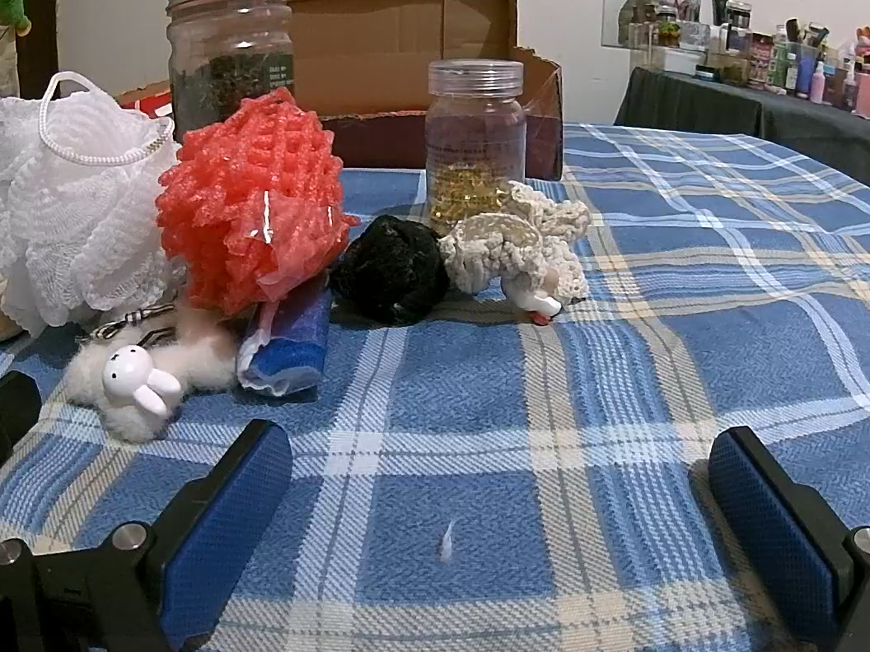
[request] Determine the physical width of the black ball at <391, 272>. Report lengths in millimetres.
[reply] 37 mm
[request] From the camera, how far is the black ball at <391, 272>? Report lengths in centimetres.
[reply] 15.3 cm
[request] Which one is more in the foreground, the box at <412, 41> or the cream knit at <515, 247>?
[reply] the cream knit
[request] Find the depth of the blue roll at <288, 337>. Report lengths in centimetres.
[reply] 12.6 cm
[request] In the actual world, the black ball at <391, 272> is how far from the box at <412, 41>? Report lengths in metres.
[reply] 0.432 m
